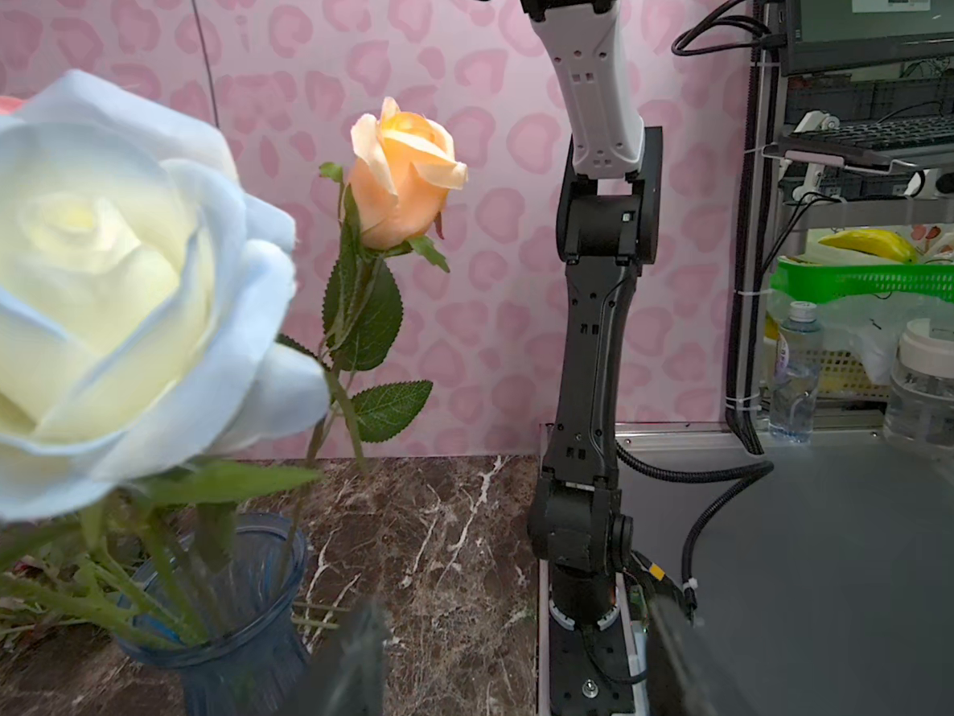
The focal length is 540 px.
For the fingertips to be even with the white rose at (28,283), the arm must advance 2 cm.
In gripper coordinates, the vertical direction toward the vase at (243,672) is down.
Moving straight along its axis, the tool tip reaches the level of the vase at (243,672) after 13 cm.
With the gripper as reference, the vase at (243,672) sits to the left.
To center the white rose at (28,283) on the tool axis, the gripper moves 8 cm left and 5 cm up.
